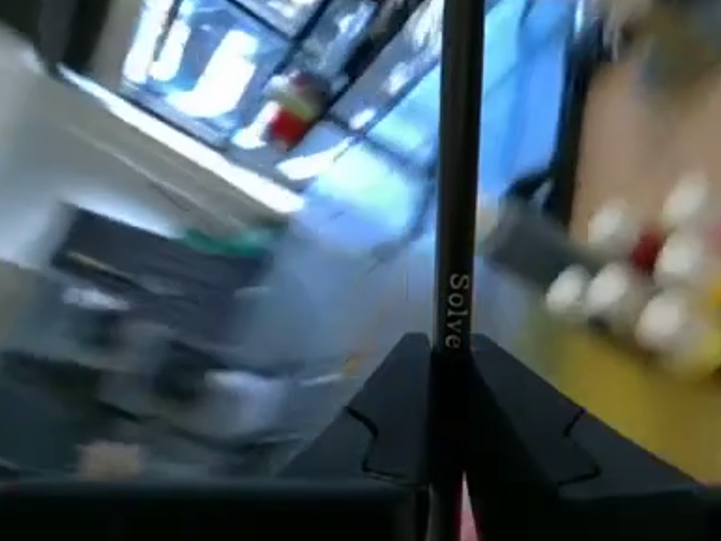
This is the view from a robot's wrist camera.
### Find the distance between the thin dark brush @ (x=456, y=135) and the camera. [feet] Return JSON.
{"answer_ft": 0.3}

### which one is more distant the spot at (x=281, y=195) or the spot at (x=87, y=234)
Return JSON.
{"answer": "spot at (x=281, y=195)"}

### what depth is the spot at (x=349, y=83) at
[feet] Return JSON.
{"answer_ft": 7.6}

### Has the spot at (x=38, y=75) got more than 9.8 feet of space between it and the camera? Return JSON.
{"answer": true}

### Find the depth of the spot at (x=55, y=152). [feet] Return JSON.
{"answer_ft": 14.0}

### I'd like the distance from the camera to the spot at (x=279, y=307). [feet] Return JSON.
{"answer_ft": 14.2}

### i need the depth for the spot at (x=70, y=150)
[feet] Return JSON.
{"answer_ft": 14.2}

